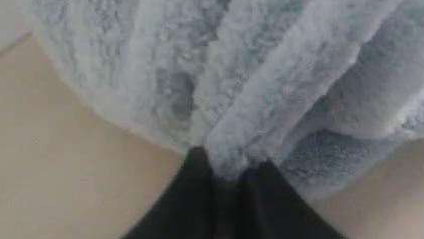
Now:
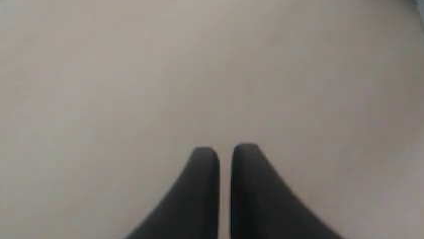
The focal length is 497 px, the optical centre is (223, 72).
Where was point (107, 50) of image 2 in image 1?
out of view
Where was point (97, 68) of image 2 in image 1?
out of view
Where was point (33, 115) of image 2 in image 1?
out of view
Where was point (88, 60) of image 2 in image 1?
out of view
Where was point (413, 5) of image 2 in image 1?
out of view
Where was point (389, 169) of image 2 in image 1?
out of view
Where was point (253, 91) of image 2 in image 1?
out of view
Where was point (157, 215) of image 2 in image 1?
on the gripper
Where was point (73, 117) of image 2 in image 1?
out of view
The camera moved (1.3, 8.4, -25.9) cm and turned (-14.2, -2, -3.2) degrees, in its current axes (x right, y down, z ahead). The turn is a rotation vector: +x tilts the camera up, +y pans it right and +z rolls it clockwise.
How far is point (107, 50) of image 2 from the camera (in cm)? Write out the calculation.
In image 1: out of view, so can't triangulate
Estimated depth ≈ 40.8 cm
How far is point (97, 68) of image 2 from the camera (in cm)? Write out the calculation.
In image 1: out of view, so can't triangulate
Estimated depth ≈ 40.2 cm
